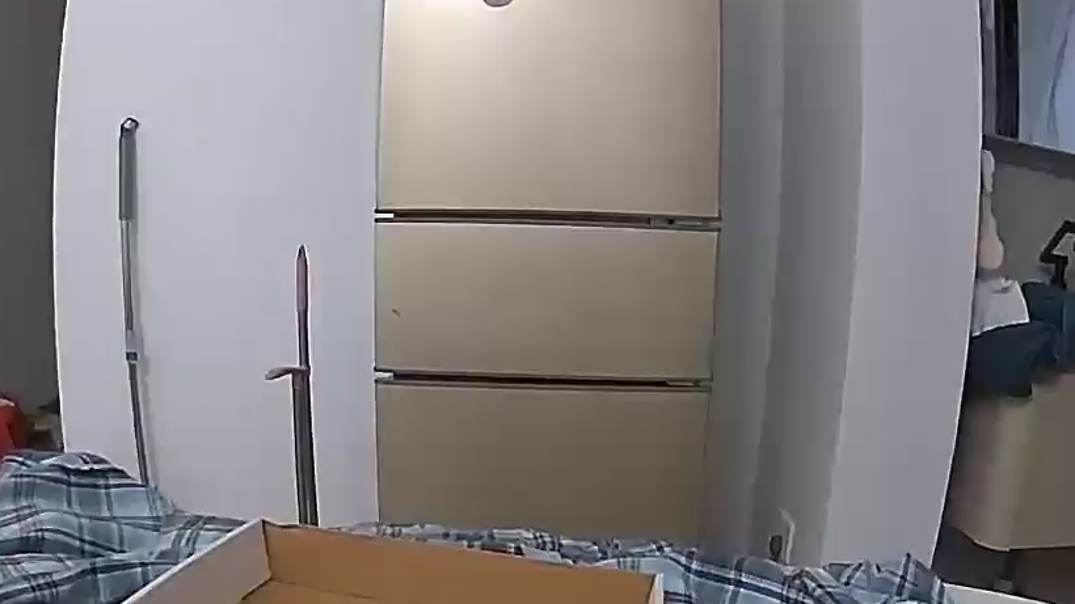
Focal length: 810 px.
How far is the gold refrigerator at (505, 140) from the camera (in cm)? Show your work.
True span: about 50.9 cm
Opposite edges: (380, 137), (718, 146)
Span in the image = sqrt((718 - 380)^2 + (146 - 137)^2) = 338 px
Distance = focal length * true span / span in the image = 810 * 50.9 / 338 = 122.0 cm
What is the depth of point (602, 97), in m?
1.140
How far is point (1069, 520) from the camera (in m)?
1.335
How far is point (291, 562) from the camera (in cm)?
46.1
